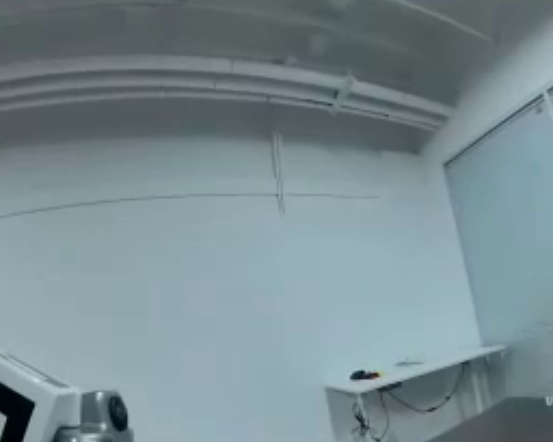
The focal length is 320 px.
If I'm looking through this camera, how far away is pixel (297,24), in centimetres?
about 258.4 centimetres
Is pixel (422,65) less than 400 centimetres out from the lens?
yes
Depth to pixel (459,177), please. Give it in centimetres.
about 227.8 centimetres
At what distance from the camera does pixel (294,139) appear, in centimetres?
about 260.0 centimetres
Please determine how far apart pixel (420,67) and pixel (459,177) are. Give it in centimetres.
about 114.8 centimetres
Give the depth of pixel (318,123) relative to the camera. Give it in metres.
about 2.687 metres
